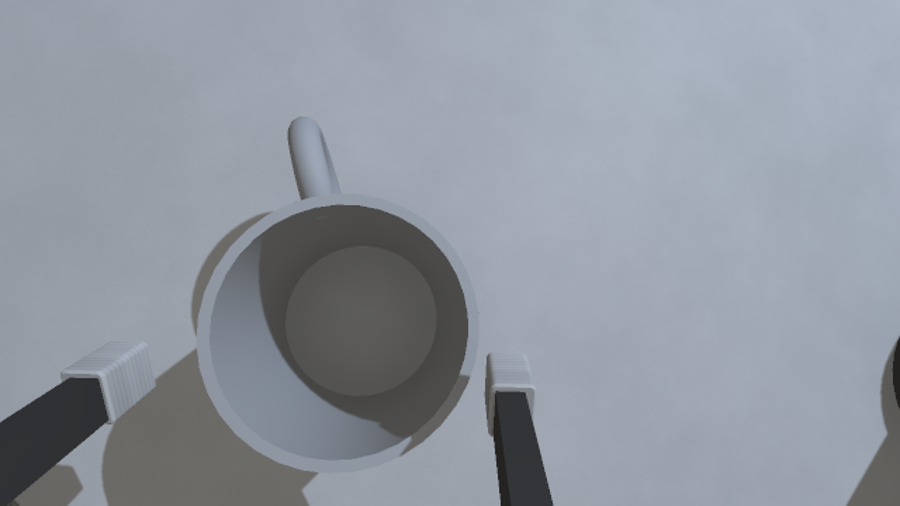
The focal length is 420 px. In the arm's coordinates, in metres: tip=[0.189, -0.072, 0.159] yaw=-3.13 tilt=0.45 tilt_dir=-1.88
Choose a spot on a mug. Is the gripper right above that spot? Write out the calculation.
Mug: at (336, 325)
Spot straight below the gripper: (348, 344)
Offset right in the image ≈ -0.006 m
Offset up in the image ≈ 0.008 m
Image right, in the arm's axes = (cos(yaw), sin(yaw)) = (cos(-3.13), sin(-3.13)) = (-1.000, -0.012)
Image up, in the arm's axes = (-sin(yaw), cos(yaw)) = (0.012, -1.000)
Move = offset right * image right + offset up * image up = -0.006 * (-1.000, -0.012) + 0.008 * (0.012, -1.000) = (0.006, -0.008) m
New position = tip + move = (0.189, -0.072) + (0.006, -0.008) = (0.195, -0.080) m
Length of the move = sqrt(0.006^2 + (-0.008)^2) = 0.010 m
Lined up (within 0.02 m)? 0.010 < 0.02, so yes
